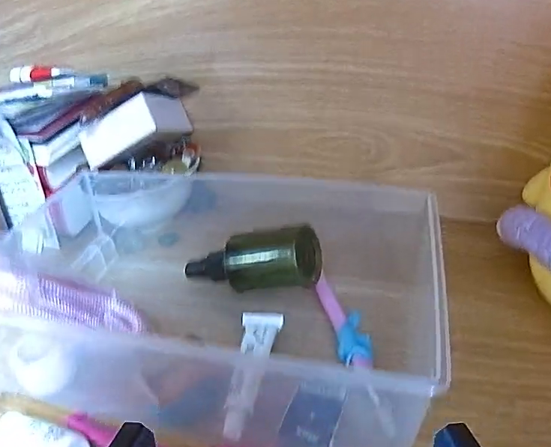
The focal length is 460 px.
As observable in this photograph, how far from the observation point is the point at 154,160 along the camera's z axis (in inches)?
15.31

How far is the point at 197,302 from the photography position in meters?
0.315

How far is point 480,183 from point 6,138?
1.314 feet

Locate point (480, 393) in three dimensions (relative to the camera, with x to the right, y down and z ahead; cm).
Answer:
(11.7, 9.3, 23.2)

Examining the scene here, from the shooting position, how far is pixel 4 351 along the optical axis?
21.5cm

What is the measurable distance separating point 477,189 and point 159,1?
32.5cm

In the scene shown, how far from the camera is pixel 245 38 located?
1.232 ft

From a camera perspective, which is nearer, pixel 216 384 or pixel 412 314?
pixel 216 384

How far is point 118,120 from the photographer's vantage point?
35.9 centimetres

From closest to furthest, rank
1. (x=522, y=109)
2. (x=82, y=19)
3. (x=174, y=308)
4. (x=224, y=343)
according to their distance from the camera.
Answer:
(x=224, y=343)
(x=174, y=308)
(x=522, y=109)
(x=82, y=19)

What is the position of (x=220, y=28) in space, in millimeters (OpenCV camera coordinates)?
(-47, -170, 376)

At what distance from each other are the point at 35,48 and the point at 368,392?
1.529 ft

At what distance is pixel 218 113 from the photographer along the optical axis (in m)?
0.414

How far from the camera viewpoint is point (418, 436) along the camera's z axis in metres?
0.211

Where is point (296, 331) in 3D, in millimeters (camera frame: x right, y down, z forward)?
(13, 67, 286)

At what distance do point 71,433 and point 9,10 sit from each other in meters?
0.443

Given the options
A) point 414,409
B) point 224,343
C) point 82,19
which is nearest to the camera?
point 414,409

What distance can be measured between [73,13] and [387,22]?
0.954 feet

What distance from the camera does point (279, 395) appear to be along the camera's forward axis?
176 millimetres

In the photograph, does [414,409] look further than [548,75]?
No

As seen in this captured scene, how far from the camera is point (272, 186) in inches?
12.02

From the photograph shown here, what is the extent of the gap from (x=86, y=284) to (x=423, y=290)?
18.1 cm
